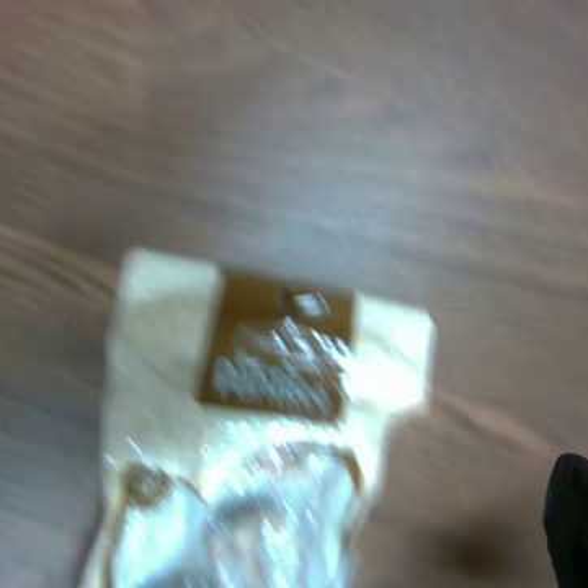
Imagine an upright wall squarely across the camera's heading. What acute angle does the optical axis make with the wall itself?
12 deg
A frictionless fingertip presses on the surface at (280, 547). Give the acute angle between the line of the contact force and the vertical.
6 deg
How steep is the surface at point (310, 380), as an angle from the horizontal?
29 deg
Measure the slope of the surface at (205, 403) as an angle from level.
37 deg
